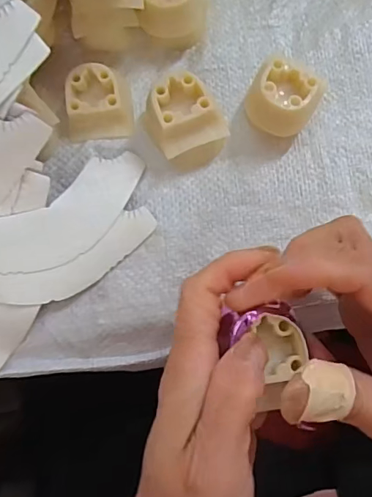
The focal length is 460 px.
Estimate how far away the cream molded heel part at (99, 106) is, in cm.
26.8
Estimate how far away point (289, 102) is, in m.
0.246
